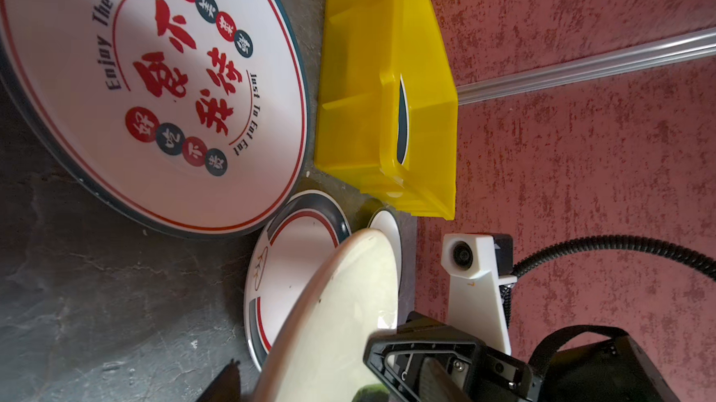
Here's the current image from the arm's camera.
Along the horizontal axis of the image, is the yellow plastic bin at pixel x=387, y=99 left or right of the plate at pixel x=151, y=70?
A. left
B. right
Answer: B
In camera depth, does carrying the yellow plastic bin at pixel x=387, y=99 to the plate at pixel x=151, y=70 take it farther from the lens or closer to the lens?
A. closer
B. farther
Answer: A
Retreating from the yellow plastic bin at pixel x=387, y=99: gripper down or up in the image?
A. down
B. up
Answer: A
